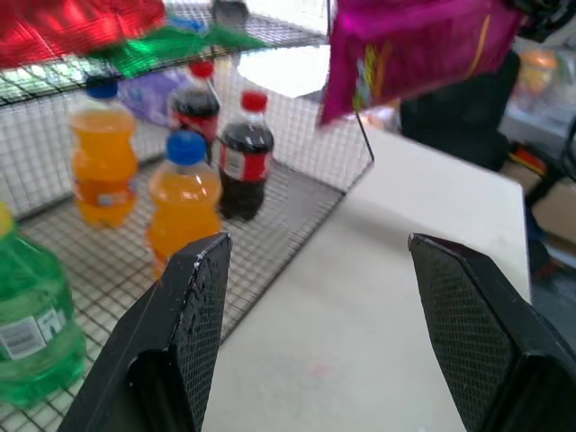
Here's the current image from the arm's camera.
Work out how far the surface at (235, 364) is from the camera's viewpoint. Roughly is fine. Tell me briefly. Roughly 12 in from the viewpoint.
Tell me how far it is between the surface at (112, 305) and the green chip bag at (172, 40). Roughly is fine. Answer in a sentence. It comes to 9 in.
Measure the straight-line distance from the surface at (241, 309) to the surface at (97, 232). Roughly is fine. Tell me briefly. Straight line: 7 in.
